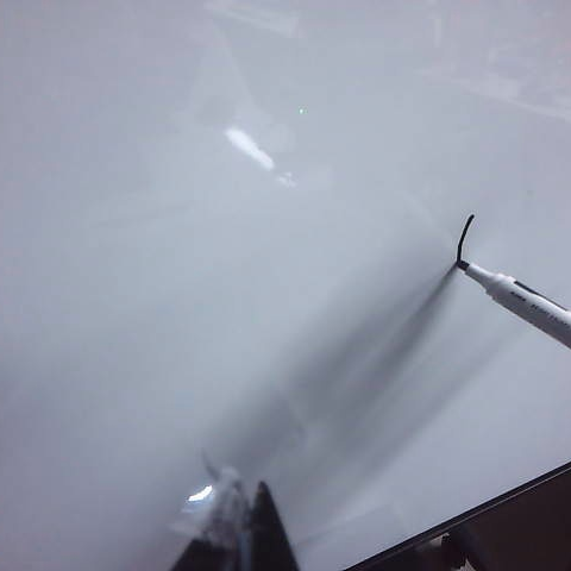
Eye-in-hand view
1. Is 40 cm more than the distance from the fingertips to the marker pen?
Yes.
